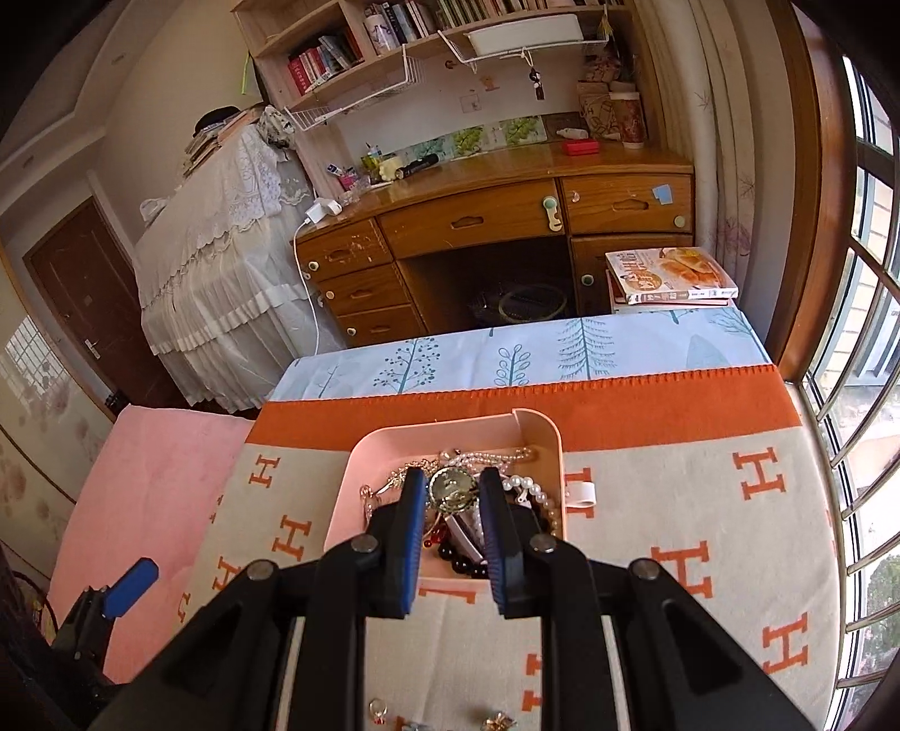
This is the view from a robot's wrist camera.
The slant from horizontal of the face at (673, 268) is 1°.
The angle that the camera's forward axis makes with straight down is 50°.
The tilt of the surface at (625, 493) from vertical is 90°.
